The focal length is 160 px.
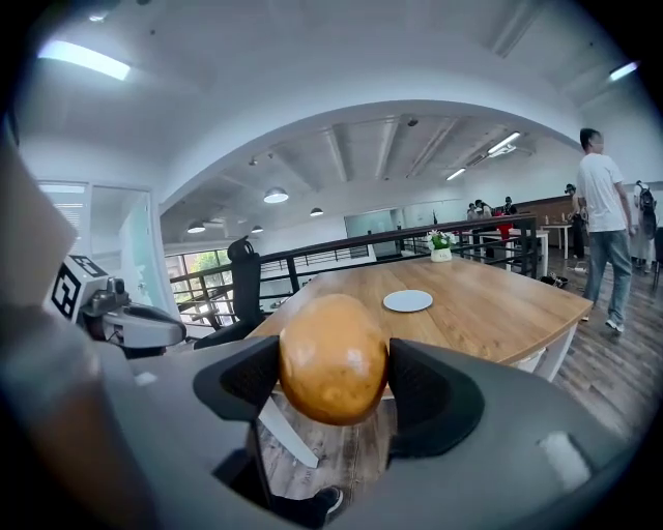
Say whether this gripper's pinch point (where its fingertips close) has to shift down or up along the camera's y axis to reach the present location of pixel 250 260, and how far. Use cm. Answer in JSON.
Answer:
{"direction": "up", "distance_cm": 6.4}

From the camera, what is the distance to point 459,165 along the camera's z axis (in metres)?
4.24

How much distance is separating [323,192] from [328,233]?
1.88 m

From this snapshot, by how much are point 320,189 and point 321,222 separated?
57.11 inches

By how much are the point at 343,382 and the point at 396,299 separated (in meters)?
0.48

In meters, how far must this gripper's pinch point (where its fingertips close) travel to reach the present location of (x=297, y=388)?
0.04

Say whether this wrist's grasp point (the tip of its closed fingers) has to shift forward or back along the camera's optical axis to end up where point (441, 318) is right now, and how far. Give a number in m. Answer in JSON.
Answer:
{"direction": "forward", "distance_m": 0.232}

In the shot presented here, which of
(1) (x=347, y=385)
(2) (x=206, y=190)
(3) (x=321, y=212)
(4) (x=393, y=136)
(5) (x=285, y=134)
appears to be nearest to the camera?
(1) (x=347, y=385)

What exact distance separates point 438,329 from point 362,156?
5.87 meters

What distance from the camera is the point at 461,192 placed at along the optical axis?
509.1 cm

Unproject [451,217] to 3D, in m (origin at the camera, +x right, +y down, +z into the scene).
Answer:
(4.906, -1.839, 5.484)

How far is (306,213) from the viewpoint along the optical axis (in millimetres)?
6809

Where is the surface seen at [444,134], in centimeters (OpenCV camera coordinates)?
(291.6, -335.6, 286.3)

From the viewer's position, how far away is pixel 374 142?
3912 millimetres

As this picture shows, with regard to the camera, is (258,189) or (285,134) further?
(258,189)

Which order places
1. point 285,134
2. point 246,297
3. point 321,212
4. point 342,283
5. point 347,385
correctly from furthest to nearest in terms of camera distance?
point 321,212
point 285,134
point 246,297
point 342,283
point 347,385

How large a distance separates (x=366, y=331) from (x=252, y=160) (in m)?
3.79

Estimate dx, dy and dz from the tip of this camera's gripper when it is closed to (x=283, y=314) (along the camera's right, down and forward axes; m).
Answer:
(-0.183, 0.146, 0.452)

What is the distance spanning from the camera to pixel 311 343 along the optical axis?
74mm

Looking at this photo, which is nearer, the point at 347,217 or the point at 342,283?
the point at 342,283

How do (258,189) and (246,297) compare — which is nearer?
(246,297)

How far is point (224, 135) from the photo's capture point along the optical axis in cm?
125.3

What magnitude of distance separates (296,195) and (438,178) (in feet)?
20.82

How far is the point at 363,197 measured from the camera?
21.200 ft

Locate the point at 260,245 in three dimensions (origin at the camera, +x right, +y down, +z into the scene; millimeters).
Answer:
(-3627, -797, 7302)

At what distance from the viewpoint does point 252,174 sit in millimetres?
4186

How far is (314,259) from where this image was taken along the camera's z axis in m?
7.17
